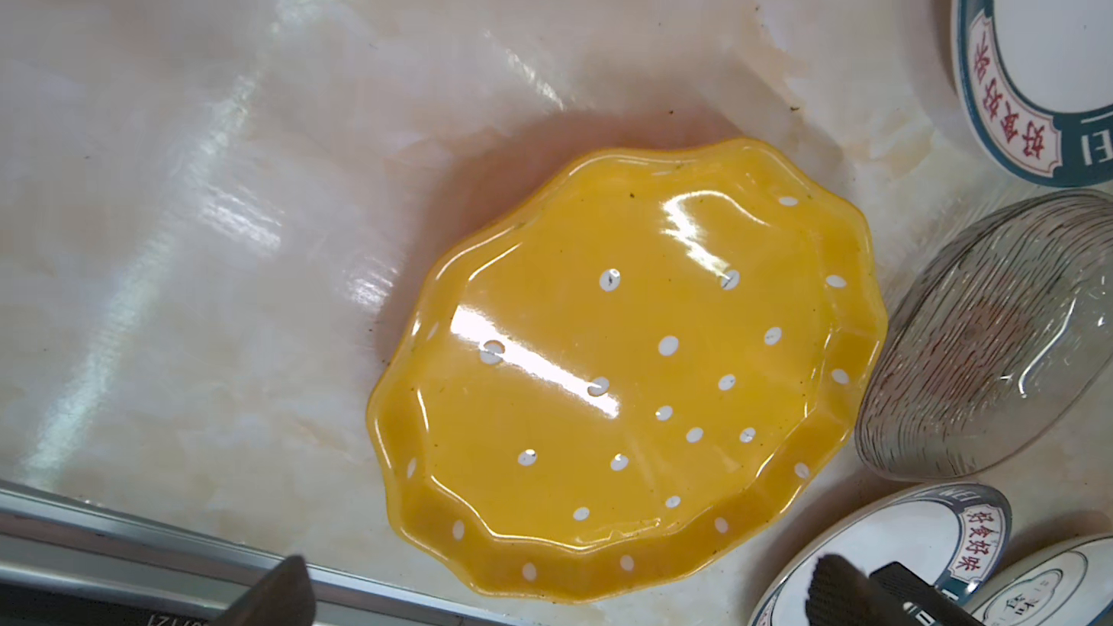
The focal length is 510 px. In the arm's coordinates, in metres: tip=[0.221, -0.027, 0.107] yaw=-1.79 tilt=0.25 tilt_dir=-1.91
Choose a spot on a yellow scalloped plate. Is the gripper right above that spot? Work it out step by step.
Yellow scalloped plate: at (617, 396)
Spot straight below the gripper: (491, 315)
Offset right in the picture: about 0.048 m
Offset up in the picture: about -0.044 m
Picture right, in the arm's axes = (cos(yaw), sin(yaw)) = (cos(-1.79), sin(-1.79)) = (-0.217, -0.976)
Picture up, in the arm's axes = (-sin(yaw), cos(yaw)) = (0.976, -0.217)
Move = offset right * picture right + offset up * picture up = 0.048 * (-0.217, -0.976) + (-0.044) * (0.976, -0.217) = (-0.053, -0.037) m
Target = tip + move = (0.221, -0.027) + (-0.053, -0.037) = (0.168, -0.064) m
Length of the move = sqrt((-0.053)^2 + (-0.037)^2) = 0.065 m
Lined up (within 0.02 m)? 0.065 >= 0.02, so no
